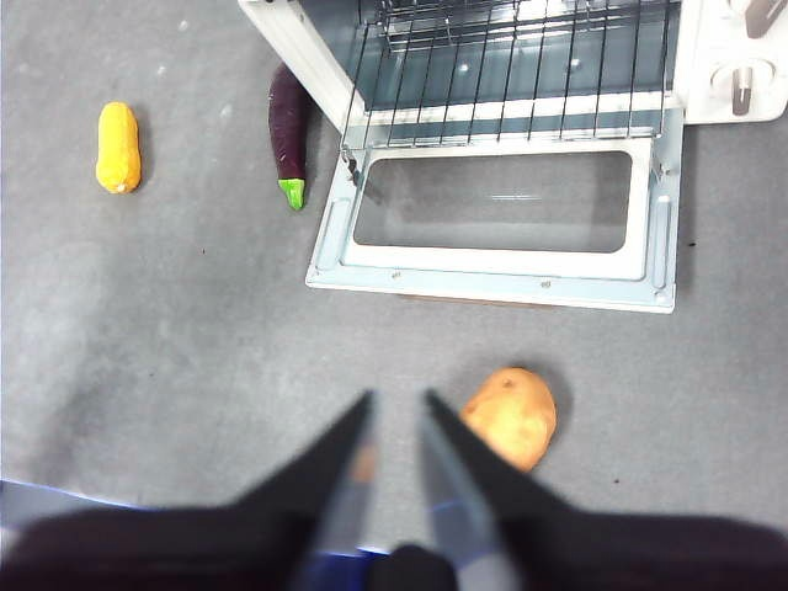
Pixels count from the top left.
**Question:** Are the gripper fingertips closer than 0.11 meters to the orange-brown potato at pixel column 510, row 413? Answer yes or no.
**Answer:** no

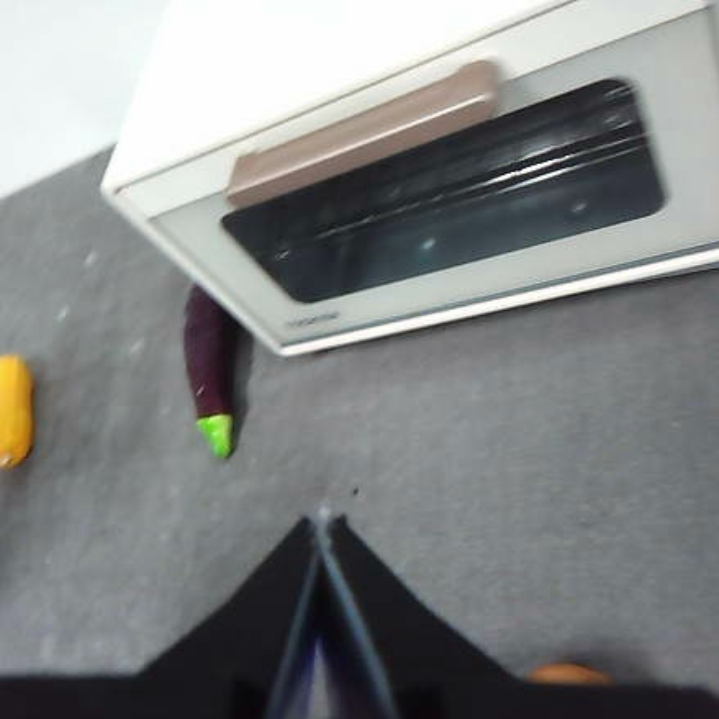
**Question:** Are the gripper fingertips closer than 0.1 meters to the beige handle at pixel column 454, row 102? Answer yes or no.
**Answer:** no

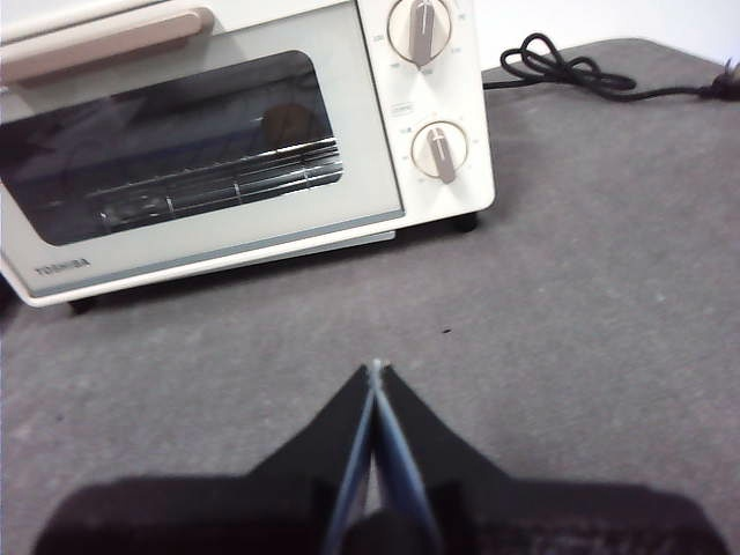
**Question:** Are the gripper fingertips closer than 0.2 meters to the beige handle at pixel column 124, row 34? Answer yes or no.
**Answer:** no

